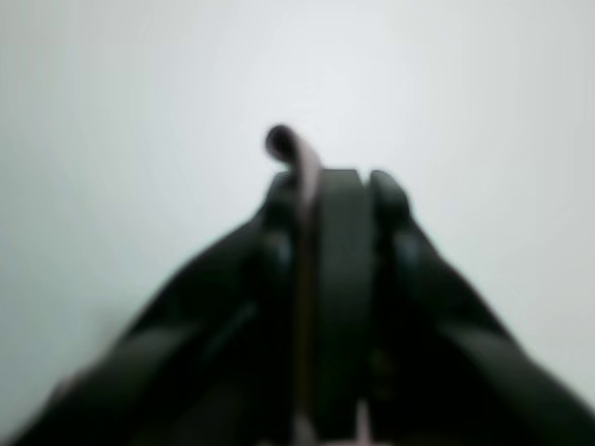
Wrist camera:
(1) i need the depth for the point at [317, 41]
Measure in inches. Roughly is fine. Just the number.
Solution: 8
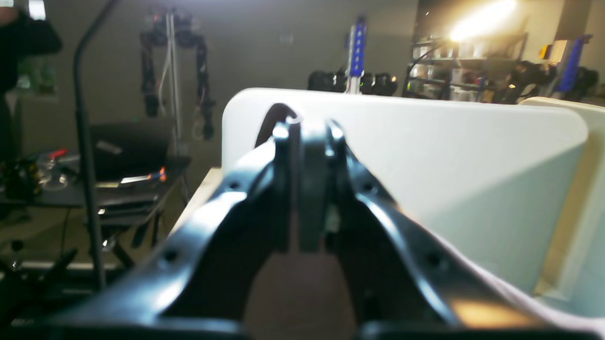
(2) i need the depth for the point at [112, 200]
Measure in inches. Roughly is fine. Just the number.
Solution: 34
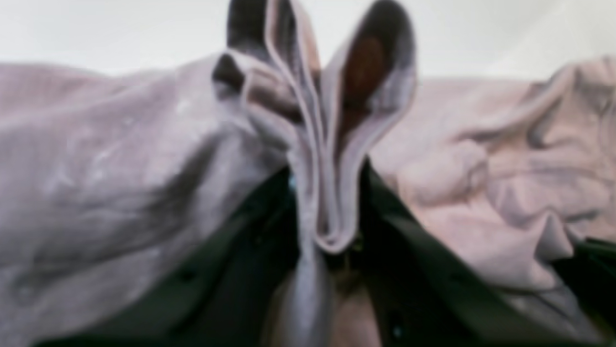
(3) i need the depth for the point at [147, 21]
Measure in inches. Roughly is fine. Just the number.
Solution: 7
